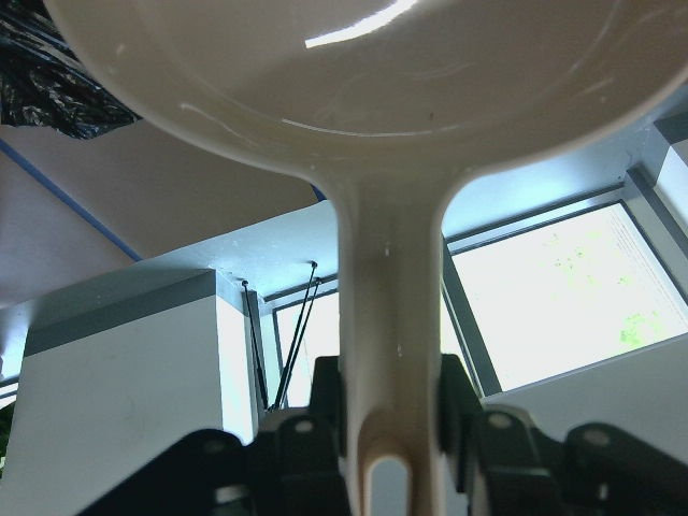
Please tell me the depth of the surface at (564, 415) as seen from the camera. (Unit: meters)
1.51
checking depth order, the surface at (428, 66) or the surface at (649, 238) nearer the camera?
surface at (428, 66)
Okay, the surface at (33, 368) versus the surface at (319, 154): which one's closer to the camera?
surface at (319, 154)
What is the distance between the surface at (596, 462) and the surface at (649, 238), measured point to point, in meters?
2.23
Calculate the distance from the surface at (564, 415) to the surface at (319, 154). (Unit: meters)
1.58
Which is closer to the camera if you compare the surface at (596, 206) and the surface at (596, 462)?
surface at (596, 462)
